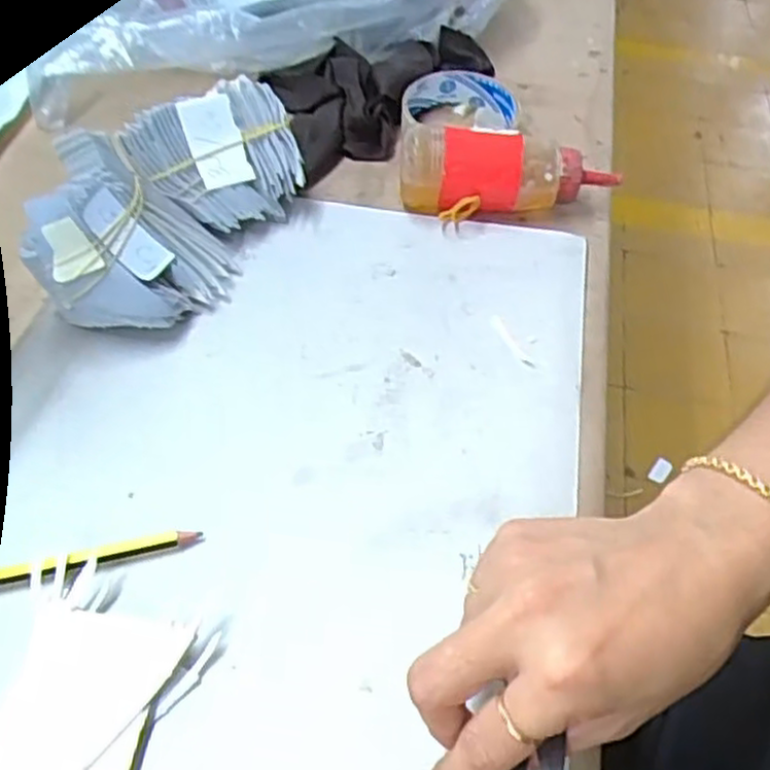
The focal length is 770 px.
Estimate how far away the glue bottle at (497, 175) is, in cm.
49.3
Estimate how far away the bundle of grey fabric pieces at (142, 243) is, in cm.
42.9
